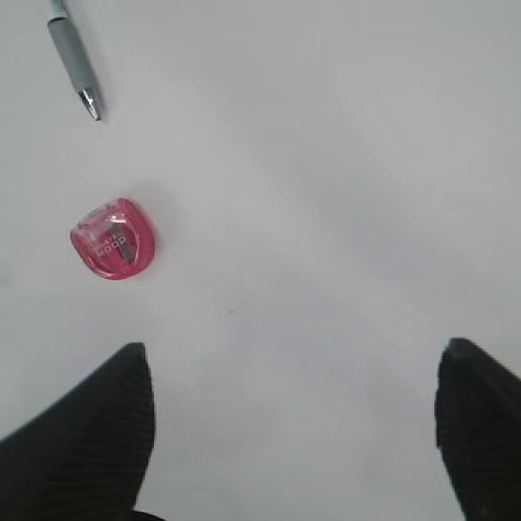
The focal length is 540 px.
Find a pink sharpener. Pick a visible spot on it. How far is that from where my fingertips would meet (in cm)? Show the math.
Where the fingertips would meet: at (291, 356), depth: about 12.1 cm
Pink sharpener: at (114, 239), depth: about 28.7 cm
Ahead = object depth - fingertip depth = 28.7 - 12.1 = 16.6 cm
Right of the fingertips: about -9.6 cm
Down from the fingertips: about -2.8 cm
Straight-line distance = sqrt(ahead^2 + right^2 + down^2) = sqrt(16.6^2 + (-9.6)^2 + (-2.8)^2) = 19.4 cm
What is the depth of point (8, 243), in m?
0.308
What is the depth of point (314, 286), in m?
0.300
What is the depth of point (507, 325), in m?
0.296
